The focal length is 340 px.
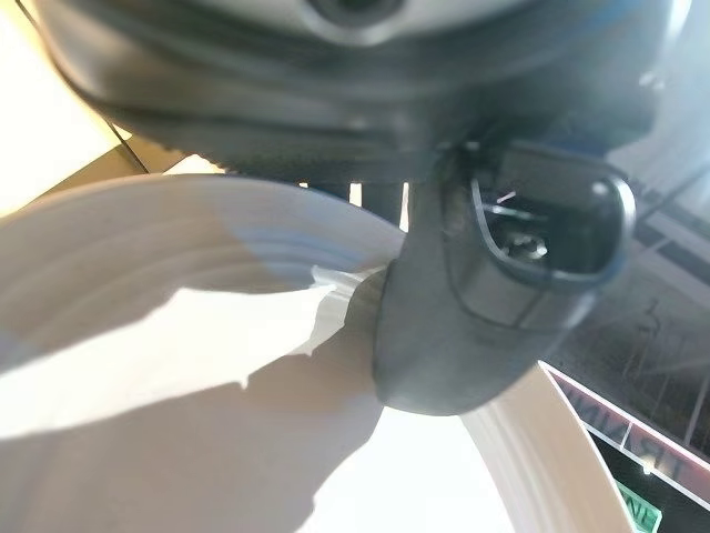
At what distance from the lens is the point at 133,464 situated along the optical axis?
0.208 feet

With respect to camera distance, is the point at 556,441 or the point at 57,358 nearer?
the point at 57,358

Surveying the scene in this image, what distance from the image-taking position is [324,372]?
90mm

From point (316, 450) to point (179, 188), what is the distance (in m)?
0.074

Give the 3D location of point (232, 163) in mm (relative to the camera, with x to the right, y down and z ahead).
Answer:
(-29, -24, 71)

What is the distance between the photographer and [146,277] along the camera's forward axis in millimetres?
70

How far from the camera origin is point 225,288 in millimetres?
80

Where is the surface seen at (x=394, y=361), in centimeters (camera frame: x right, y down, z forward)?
(0.5, 1.7, 6.9)

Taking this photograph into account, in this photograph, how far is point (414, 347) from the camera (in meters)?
0.062

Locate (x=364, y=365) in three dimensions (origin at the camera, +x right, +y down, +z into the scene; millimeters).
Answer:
(-1, 24, 95)

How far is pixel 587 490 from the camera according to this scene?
88 mm

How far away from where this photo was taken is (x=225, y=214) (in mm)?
75

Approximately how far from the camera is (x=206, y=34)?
0.151 ft

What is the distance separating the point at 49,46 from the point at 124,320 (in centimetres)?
6.7

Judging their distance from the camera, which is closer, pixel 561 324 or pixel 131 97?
pixel 561 324

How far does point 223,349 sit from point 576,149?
78 millimetres

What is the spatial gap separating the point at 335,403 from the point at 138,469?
0.045 meters

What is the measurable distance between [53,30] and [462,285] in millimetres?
99

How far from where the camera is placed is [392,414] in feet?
0.302

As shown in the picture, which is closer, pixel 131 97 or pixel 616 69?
pixel 616 69

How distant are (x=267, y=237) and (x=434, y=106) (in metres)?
0.049
